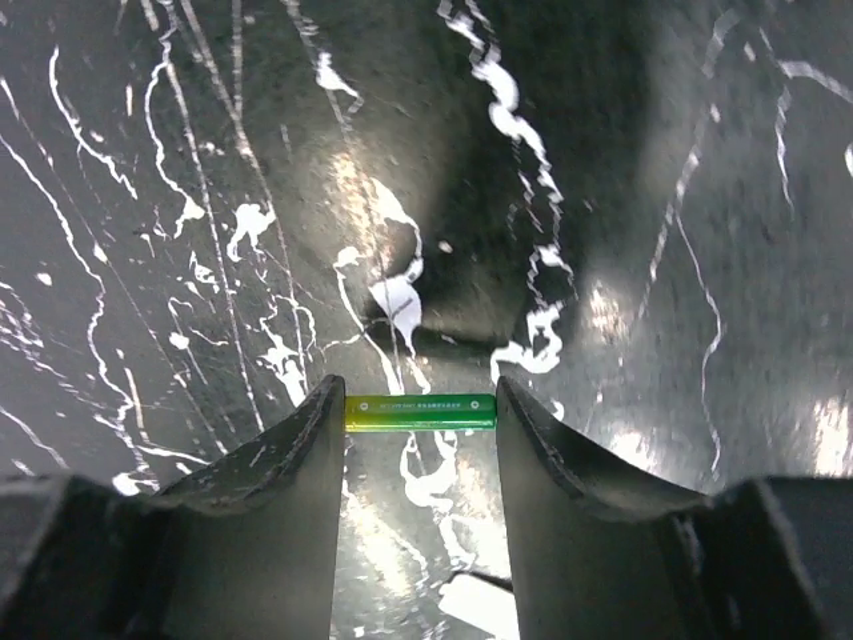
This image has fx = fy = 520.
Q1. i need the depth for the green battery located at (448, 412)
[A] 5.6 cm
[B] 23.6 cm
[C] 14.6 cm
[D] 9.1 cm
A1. [C]

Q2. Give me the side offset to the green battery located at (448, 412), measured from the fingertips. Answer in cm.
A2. Right by 0.6 cm.

